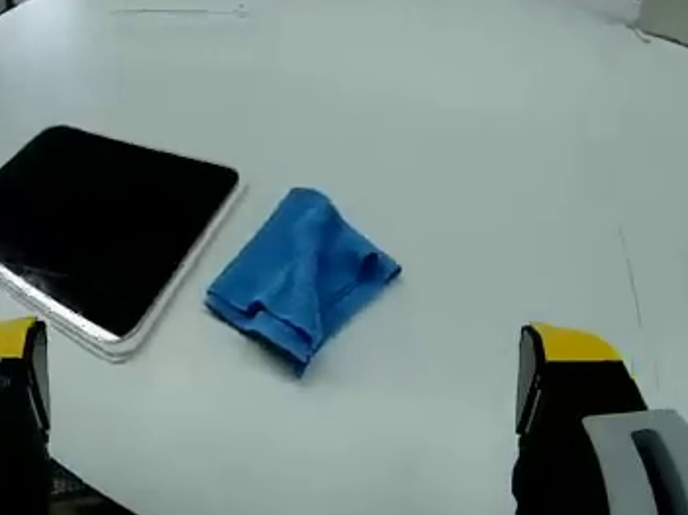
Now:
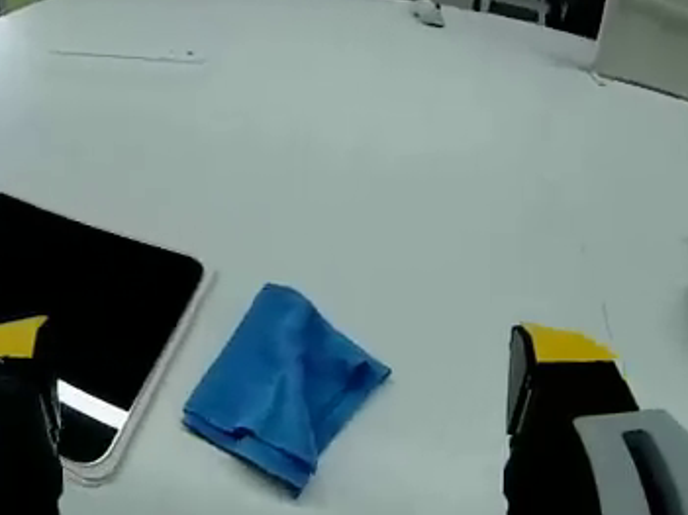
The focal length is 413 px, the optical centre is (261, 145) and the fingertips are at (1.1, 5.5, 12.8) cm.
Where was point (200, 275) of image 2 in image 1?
[235, 182]
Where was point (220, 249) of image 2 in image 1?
[256, 164]
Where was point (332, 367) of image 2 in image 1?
[344, 258]
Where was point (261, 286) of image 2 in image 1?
[288, 191]
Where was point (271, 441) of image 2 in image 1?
[279, 314]
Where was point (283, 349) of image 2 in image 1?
[300, 243]
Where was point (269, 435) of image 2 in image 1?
[278, 308]
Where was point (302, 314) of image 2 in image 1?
[322, 213]
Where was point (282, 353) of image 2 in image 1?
[299, 246]
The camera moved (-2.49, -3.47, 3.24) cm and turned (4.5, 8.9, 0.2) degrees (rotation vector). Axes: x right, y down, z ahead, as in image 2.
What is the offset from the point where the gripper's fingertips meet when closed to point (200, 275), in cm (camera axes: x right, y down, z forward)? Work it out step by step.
Same point in image 1: (235, 182)
Lens distortion: too large to triangulate
Depth: about 25.9 cm
Right of the camera: about -4.0 cm
Down from the camera: about 8.5 cm
Offset = (right, down, depth) - fingertips = (-4.0, 8.5, 25.9) - (1.1, 5.5, 12.8) = (-5.1, 3.0, 13.1) cm
Between the fingers? no
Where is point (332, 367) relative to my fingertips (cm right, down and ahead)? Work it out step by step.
Same point in image 1: (344, 258)
Lens distortion: too large to triangulate
Depth: about 19.6 cm
Right of the camera: about 3.8 cm
Down from the camera: about 11.9 cm
Offset = (right, down, depth) - fingertips = (3.8, 11.9, 19.6) - (1.1, 5.5, 12.8) = (2.7, 6.4, 6.8) cm
Between the fingers? no
